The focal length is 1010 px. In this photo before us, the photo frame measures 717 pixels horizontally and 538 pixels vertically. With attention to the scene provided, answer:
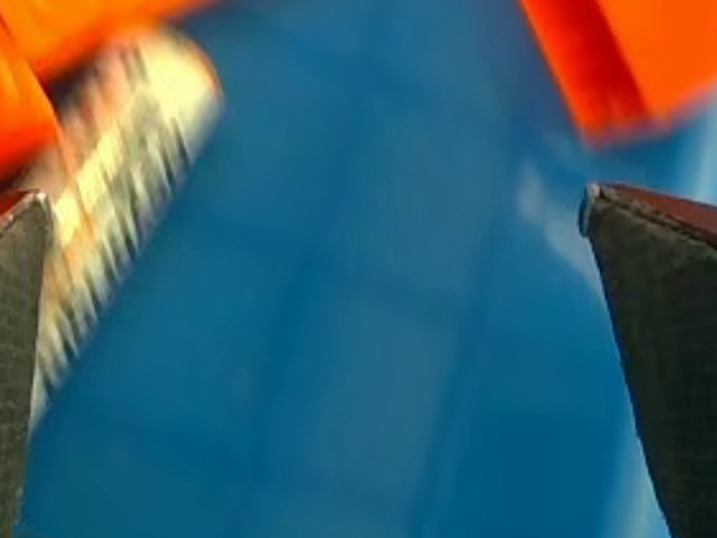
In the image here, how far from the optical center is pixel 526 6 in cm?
14.4

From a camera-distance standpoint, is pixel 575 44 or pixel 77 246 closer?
pixel 77 246

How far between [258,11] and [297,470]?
0.188ft

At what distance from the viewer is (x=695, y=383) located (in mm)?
89

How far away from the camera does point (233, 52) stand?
125 mm

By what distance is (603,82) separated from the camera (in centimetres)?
14.4

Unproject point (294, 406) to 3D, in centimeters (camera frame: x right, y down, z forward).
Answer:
(-0.8, 1.7, 12.5)

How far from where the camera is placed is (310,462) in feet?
0.412

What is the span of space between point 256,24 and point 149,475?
0.057 m

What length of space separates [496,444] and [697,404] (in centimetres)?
5.1

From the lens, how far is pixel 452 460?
0.441 ft

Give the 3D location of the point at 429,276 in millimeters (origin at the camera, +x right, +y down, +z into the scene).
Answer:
(9, 1, 136)

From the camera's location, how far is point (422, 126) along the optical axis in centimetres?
13.7

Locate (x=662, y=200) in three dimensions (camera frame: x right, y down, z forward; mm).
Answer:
(28, -7, 101)

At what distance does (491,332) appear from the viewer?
13.9 cm

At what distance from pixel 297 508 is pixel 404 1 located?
67mm

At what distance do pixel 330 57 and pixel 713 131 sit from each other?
5.7 cm

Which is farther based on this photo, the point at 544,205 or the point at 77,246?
the point at 544,205

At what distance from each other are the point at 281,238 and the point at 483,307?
1.17 inches

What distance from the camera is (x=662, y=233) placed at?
9.4 centimetres
